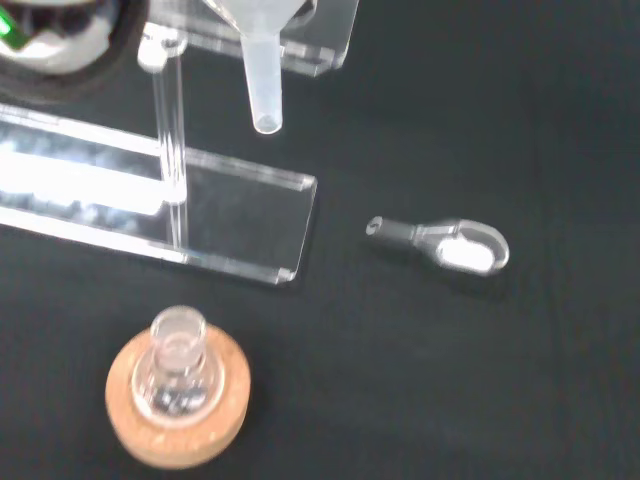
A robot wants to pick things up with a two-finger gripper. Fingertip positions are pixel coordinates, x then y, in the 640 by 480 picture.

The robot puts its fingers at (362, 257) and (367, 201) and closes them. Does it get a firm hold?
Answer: No

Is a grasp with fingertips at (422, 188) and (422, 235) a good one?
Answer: No

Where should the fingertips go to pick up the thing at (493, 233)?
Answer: [[437, 265], [441, 221]]

